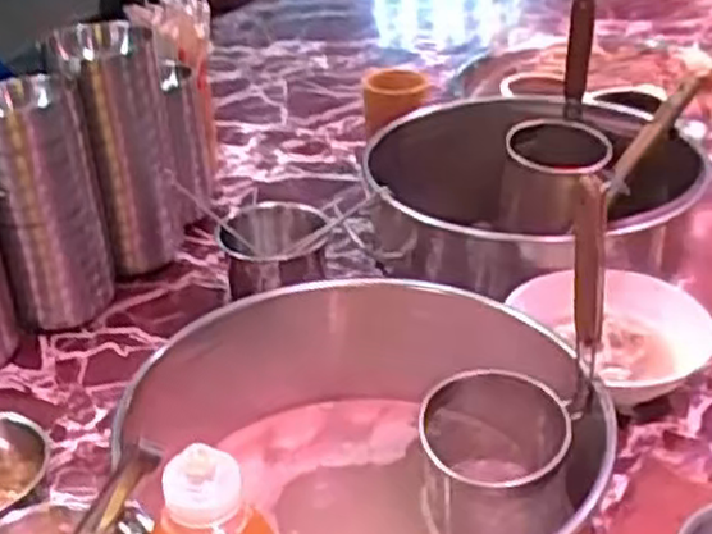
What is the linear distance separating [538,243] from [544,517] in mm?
265

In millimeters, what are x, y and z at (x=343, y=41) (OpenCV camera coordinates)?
(-21, -390, 1756)

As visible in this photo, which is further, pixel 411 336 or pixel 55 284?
pixel 55 284

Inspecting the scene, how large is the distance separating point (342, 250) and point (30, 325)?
35.0 centimetres

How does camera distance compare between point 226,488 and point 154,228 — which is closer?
point 226,488

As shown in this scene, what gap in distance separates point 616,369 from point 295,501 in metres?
0.30

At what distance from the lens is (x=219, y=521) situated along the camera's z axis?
20.81 inches

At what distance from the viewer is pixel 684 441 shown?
84.5 centimetres

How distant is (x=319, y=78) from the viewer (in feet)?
5.37

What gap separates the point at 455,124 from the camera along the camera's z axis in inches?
46.55

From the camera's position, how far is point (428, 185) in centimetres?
119.3

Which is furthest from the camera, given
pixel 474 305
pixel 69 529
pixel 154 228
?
pixel 154 228

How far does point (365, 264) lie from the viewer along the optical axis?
1086mm

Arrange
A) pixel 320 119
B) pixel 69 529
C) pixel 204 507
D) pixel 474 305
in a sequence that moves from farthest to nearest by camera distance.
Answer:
pixel 320 119
pixel 474 305
pixel 69 529
pixel 204 507

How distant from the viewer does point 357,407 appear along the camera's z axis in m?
0.93

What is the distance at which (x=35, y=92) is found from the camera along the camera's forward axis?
38.47 inches

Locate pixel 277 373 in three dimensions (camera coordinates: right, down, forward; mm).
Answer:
(-71, 96, 916)

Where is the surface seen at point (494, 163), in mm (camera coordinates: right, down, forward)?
(158, -118, 1165)

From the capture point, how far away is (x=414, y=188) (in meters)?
1.20

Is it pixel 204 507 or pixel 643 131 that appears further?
pixel 643 131

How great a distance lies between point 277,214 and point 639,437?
435mm

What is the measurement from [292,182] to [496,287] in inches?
15.00

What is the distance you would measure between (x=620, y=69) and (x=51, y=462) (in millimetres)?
1064
